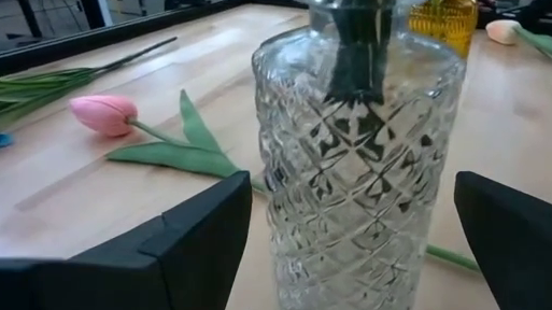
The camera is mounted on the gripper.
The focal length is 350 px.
<question>If this image were projected onto a thin screen and watched from behind the screen, would the yellow vase @ column 443, row 18 appear to the left or right of the leaf @ column 193, row 159?
A) right B) left</question>
<answer>B) left</answer>
<question>If the gripper drifted off the pink tulip @ column 103, row 112 and ended up over the yellow vase @ column 443, row 18, which way did it drift, right or left?
A) left B) right</question>
<answer>B) right</answer>
<question>To swap the places of the leaf @ column 193, row 159 and the pink tulip @ column 103, row 112, which way in the image must the leaf @ column 193, row 159 move, right or left?
A) left B) right</question>
<answer>A) left</answer>
